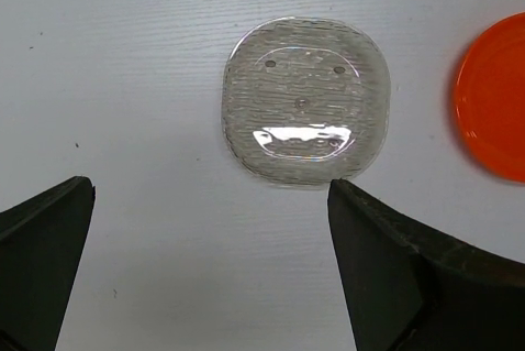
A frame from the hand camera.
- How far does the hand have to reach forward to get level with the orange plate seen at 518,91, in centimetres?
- 19.7cm
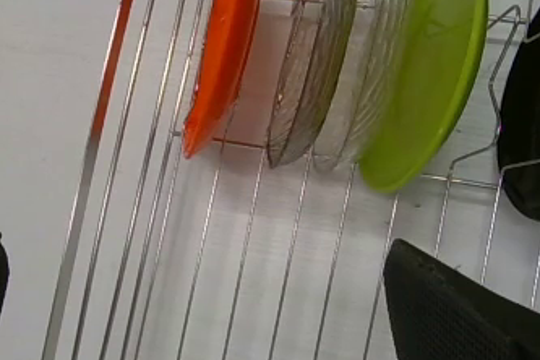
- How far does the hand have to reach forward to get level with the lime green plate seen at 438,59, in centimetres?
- 17.3cm
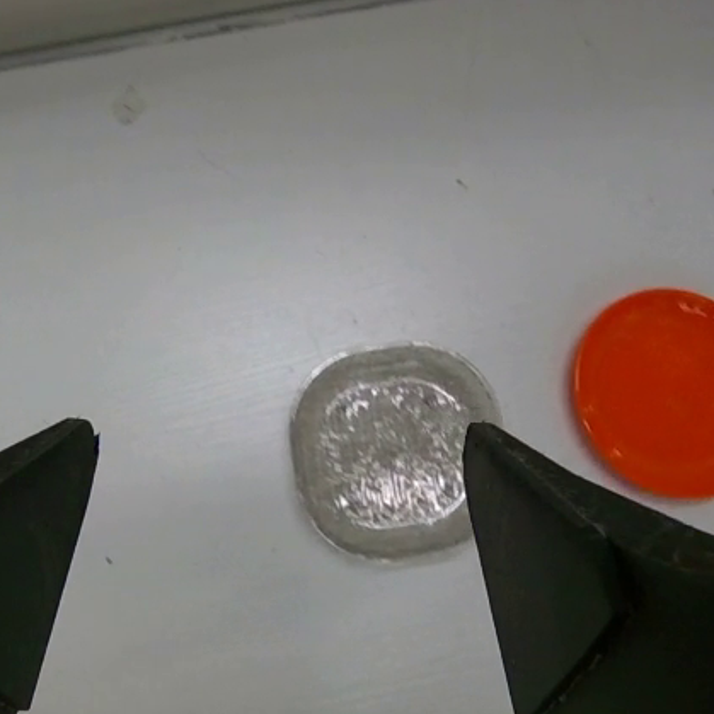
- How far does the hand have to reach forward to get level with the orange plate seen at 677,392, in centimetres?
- 20.7cm
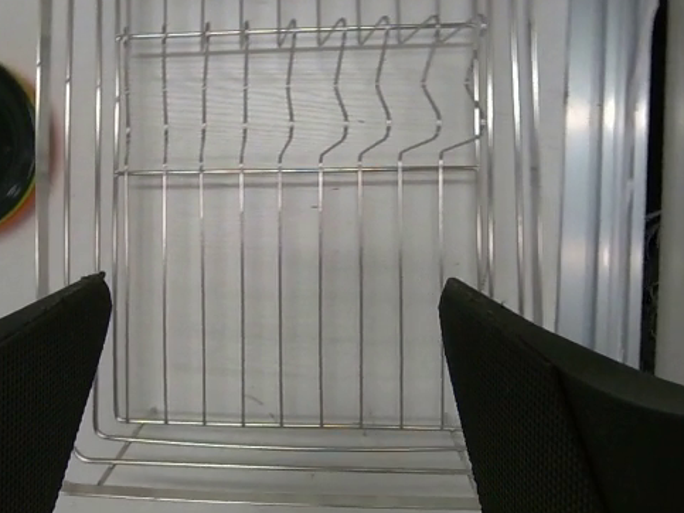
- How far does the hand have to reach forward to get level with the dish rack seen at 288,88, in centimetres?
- 28.5cm
